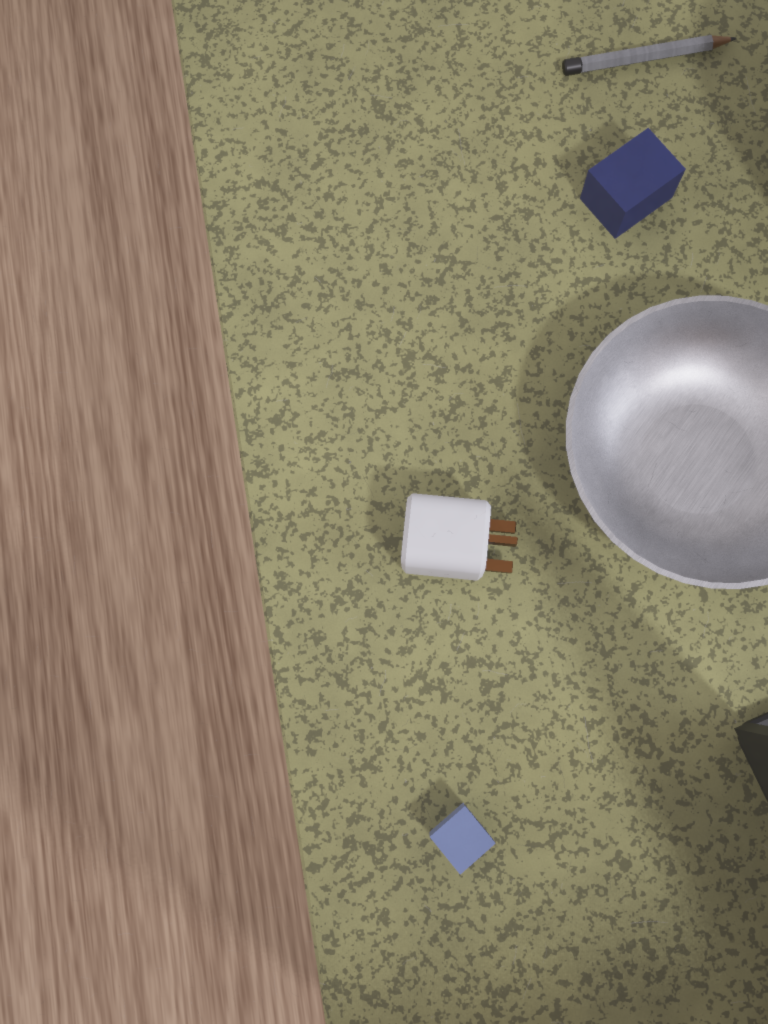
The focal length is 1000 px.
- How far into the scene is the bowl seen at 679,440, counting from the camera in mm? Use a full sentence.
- The bowl seen at 679,440 has a depth from the camera of 561 mm.
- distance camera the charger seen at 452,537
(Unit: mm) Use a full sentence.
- The distance between the lens and the charger seen at 452,537 is 516 mm.
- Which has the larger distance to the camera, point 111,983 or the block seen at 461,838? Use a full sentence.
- As for point 111,983 and the block seen at 461,838, the farther away is point 111,983.
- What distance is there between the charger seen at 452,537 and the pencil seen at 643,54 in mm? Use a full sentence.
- The charger seen at 452,537 and the pencil seen at 643,54 are 327 mm apart.
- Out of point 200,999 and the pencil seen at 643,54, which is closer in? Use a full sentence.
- In the comparison between point 200,999 and the pencil seen at 643,54, the closer to the camera is the pencil seen at 643,54.
